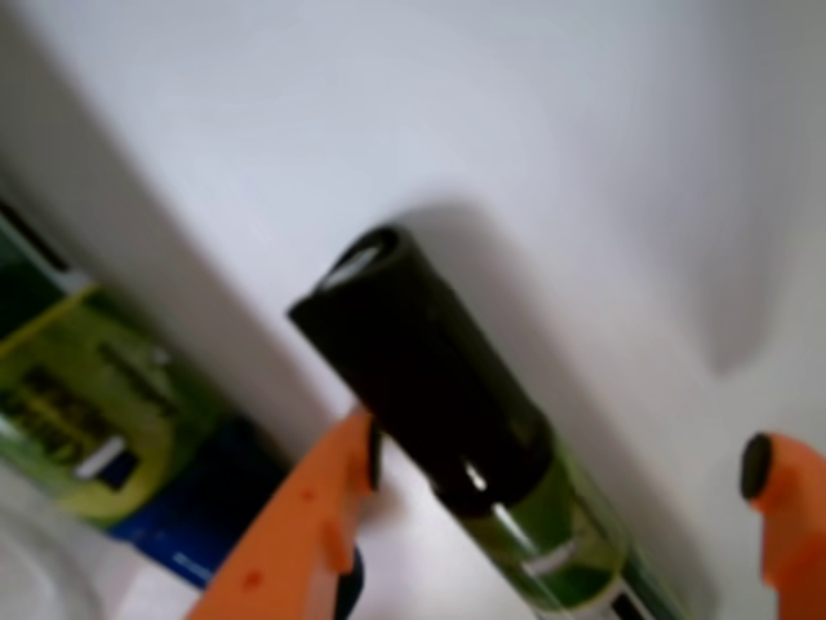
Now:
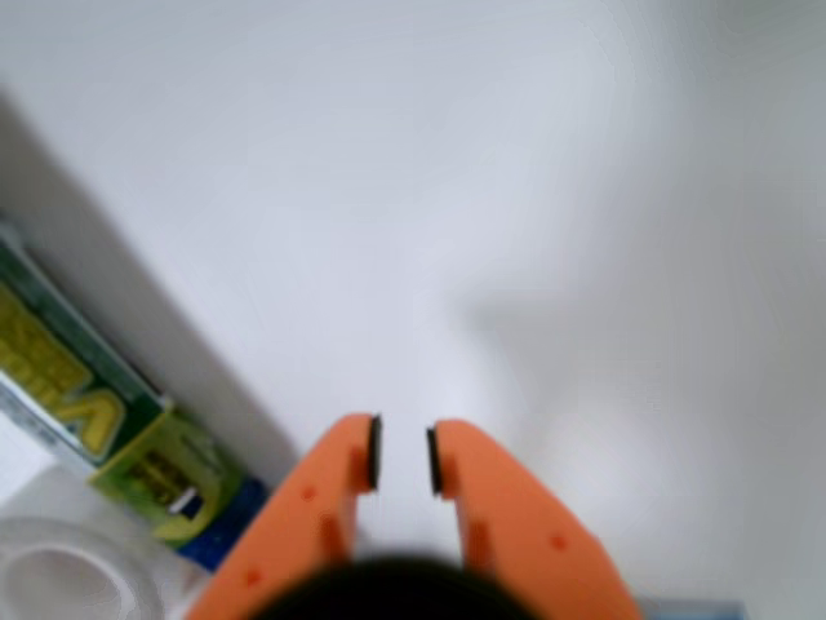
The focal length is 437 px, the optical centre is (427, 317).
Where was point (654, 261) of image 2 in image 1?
out of view
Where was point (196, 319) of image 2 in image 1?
[126, 134]
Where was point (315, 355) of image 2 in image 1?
[342, 224]
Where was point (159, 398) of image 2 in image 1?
[60, 275]
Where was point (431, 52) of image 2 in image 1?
out of view
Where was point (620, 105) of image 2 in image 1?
out of view
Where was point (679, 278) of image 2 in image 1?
out of view
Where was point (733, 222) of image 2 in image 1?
out of view
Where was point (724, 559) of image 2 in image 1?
out of view
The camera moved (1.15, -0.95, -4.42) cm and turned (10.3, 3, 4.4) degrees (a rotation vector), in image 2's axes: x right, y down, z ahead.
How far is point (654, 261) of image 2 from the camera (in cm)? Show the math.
In image 1: out of view, so can't triangulate
Depth: about 10.6 cm
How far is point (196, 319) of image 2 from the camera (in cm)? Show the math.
In image 1: (126, 134)
Lens distortion: small
Corrected for the turn = (126, 134) rotated by (-10.3, -3, -4.4) degrees = (98, 239)
Disparity in x = 98 - 196 = -98 px
Pixels from centre = 98 - 427 = -329 px
Depth = (focal length * move right - pixels from centre * move ahead) / disparity = (437 * 1.15 - (-329) * (-4.42)) / (-98) = (502.55 - 1454.18) / (-98) = -951.63 / (-98) = 9.7 cm
